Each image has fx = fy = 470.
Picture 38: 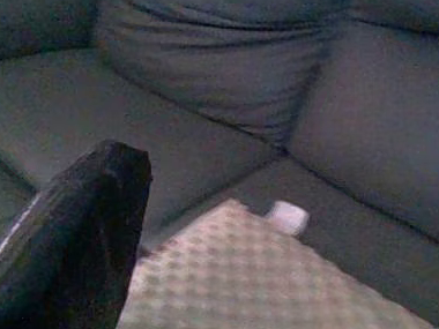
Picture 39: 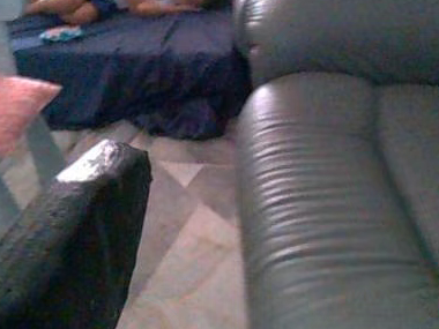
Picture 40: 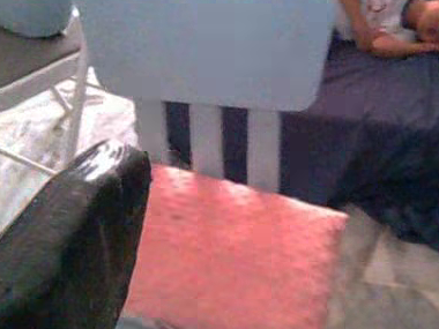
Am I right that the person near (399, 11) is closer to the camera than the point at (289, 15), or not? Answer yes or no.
No
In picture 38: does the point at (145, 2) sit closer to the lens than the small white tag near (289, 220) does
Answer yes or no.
No
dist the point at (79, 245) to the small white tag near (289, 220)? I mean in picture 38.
55 cm
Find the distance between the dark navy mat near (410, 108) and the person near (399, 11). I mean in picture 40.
34 cm
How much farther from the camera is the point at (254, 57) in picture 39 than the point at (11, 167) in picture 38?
15 cm
